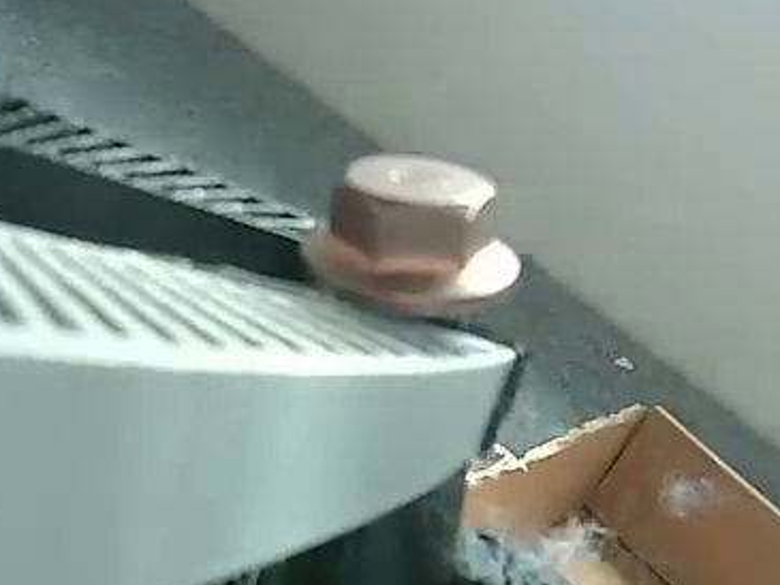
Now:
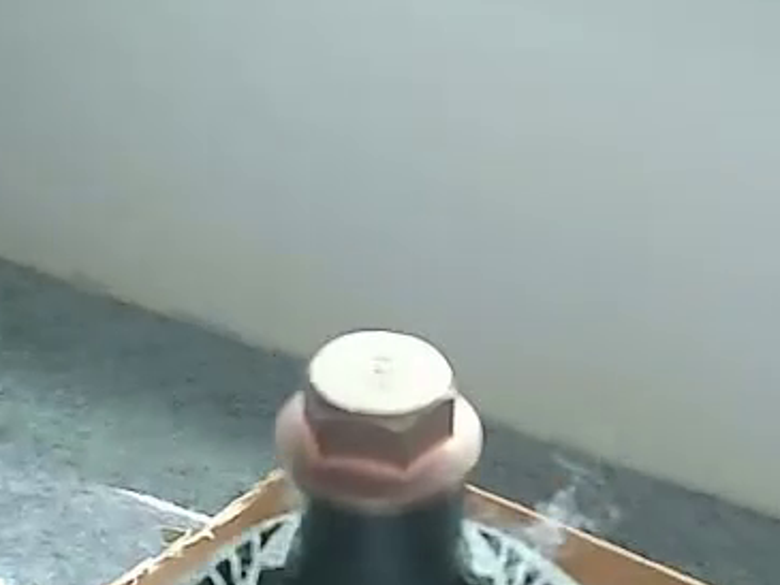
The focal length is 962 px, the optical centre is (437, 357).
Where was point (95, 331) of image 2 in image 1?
hidden
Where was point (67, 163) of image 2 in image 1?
[434, 52]
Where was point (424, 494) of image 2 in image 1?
moved
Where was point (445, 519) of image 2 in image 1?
on the gripper
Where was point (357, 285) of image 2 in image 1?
[679, 255]
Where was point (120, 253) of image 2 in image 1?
[453, 153]
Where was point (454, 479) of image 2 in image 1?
moved
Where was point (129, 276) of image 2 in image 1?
hidden
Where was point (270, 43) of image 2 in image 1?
out of view
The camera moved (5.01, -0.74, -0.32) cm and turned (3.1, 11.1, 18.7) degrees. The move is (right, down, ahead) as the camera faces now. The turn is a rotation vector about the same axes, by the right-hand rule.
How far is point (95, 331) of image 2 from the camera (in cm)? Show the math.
Match in image 1: hidden, so can't triangulate
Estimated depth ≈ 50.4 cm
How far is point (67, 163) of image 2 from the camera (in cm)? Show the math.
Match in image 1: (434, 52)
Lens distortion: small
Without the rotation = (434, 52) rotated by (-3.1, -11.1, -18.7) degrees = (158, 147)
Disparity in x = 158 − 67 = 91 px
Pixels from centre = 158 − 437 = -279 px
Depth = (focal length × move right − pixels from centre × move ahead) ÷ disparity = (962 × 5.01 − (-279) × (-0.32)) ÷ 91 = (4819.62 − 89.28) ÷ 91 = 4730.34 ÷ 91 = 52.0 cm
